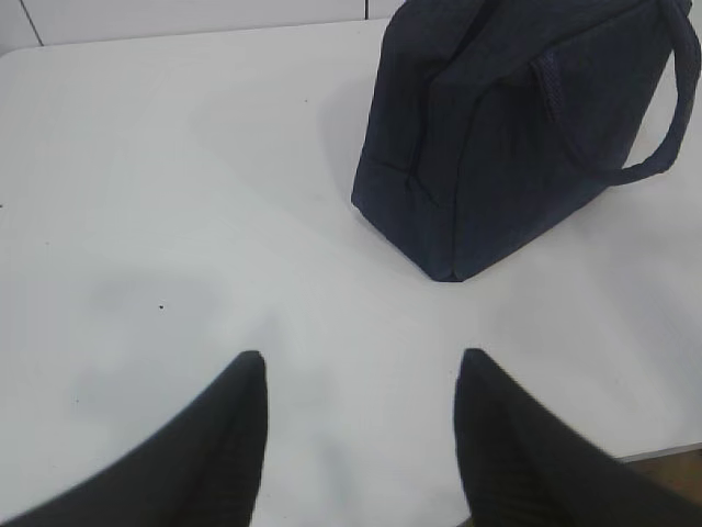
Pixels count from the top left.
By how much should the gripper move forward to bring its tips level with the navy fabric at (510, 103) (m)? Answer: approx. 0.248 m
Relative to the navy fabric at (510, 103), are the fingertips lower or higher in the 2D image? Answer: lower
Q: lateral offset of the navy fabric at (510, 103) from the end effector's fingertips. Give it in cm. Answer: right by 9.5 cm
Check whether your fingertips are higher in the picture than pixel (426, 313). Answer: no
